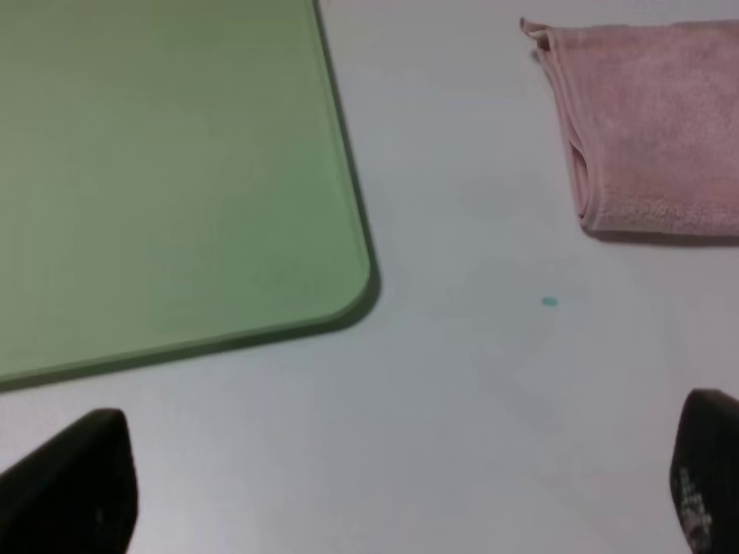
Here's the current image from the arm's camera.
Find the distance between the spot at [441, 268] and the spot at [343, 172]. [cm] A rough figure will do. Approximately 9 centimetres.
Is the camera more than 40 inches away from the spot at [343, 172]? No.
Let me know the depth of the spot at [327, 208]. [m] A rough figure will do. Approximately 0.44 metres.
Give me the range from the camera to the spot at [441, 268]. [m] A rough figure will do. Approximately 0.42 metres.
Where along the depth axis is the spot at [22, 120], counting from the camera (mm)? Approximately 494 millimetres.
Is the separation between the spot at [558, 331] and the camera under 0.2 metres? No.
